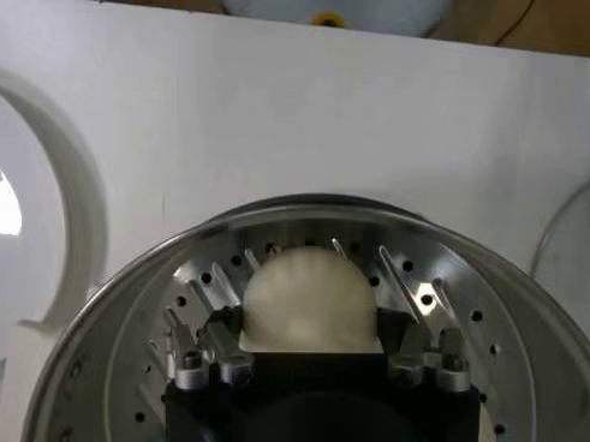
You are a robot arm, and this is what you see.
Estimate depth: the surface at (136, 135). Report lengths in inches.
15.3in
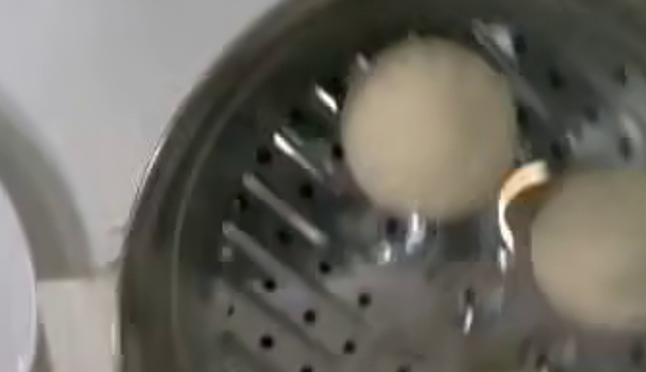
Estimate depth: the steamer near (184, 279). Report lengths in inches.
11.8in
